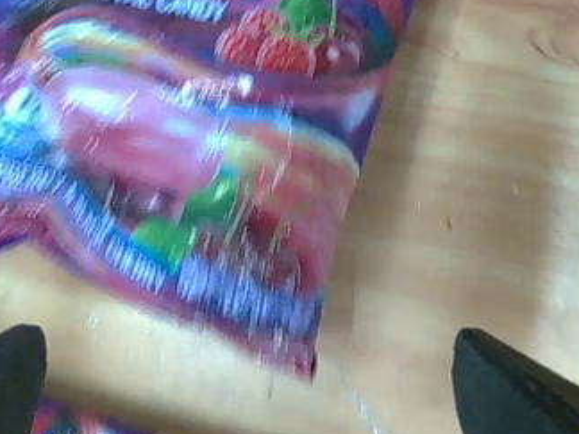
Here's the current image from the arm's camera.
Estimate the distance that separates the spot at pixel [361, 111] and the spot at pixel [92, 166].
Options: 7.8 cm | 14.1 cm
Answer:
7.8 cm
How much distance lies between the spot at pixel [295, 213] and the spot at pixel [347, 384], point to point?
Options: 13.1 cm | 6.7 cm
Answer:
6.7 cm
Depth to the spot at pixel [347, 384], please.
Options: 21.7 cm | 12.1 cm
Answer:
21.7 cm
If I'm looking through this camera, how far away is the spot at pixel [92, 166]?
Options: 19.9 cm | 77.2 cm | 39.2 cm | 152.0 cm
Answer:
19.9 cm
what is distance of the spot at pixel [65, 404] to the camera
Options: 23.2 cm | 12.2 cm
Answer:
23.2 cm
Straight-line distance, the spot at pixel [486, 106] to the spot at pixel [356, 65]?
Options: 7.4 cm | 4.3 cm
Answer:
4.3 cm
